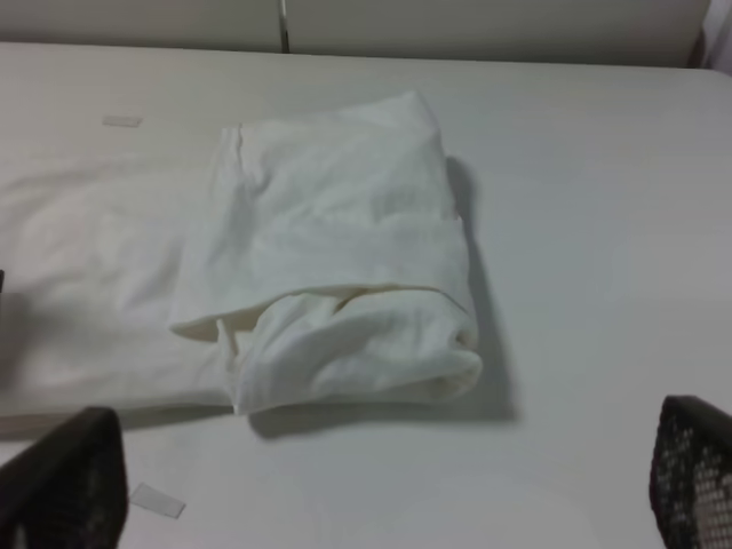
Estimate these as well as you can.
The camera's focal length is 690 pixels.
the surface at (44, 454) depth (from camera) ... 0.097 m.
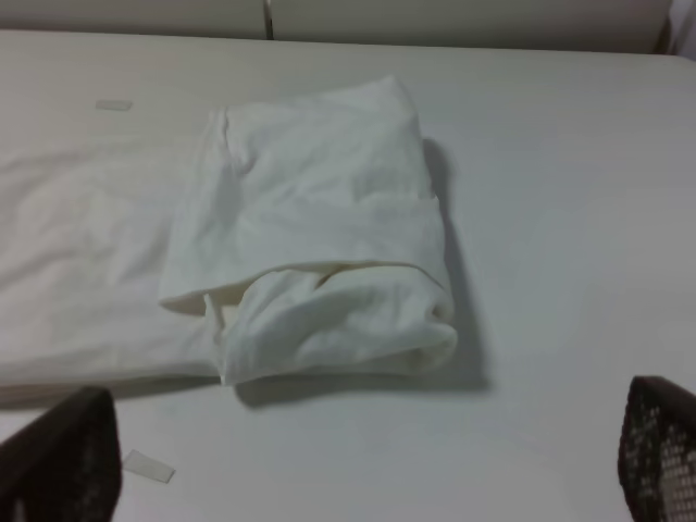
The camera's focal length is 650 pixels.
the surface at (381, 462) depth (from camera) ... 0.390 m.
